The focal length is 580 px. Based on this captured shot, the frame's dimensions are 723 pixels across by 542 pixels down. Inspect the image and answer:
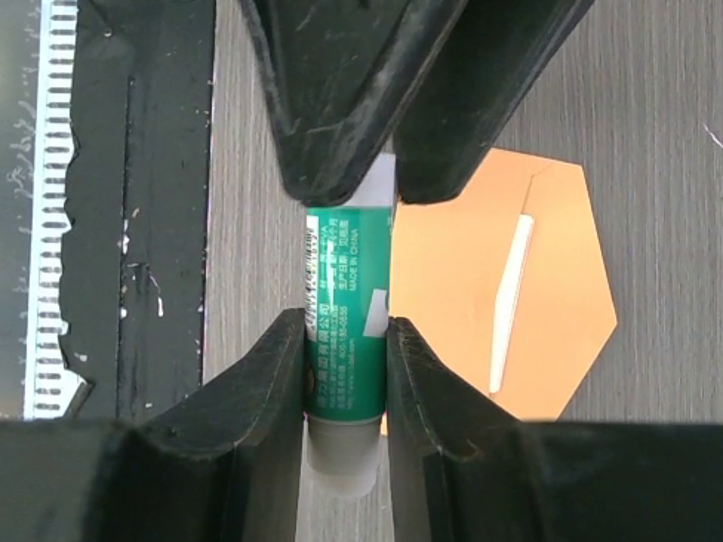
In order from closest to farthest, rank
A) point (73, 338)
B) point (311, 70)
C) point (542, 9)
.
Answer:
point (311, 70)
point (542, 9)
point (73, 338)

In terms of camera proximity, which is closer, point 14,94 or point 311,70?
point 311,70

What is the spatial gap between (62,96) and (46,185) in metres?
0.066

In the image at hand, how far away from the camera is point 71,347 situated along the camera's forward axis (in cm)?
41.6

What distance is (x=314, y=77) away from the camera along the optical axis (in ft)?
0.326

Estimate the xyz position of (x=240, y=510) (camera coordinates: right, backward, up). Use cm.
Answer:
(-1.3, -6.4, -2.6)

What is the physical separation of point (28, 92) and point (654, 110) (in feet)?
1.513

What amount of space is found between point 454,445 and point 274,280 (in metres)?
0.360

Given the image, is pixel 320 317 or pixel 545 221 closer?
pixel 320 317

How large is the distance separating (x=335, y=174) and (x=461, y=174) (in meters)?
0.046

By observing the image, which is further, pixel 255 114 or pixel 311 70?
pixel 255 114

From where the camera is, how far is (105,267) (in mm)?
417

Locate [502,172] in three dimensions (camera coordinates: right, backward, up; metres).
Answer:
(0.103, -0.422, 0.072)

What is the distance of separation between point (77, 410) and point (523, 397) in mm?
321

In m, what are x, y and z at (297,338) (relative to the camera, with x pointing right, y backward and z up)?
(-0.014, -0.124, -0.014)

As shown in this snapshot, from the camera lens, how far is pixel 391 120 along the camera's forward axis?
0.317 feet

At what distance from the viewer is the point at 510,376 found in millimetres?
421

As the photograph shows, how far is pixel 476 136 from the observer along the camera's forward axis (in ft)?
0.435

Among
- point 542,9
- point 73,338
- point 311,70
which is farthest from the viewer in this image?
point 73,338

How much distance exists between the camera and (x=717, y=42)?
428 mm

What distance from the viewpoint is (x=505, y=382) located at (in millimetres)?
421

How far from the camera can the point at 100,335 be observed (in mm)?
416

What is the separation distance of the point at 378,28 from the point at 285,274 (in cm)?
33.8
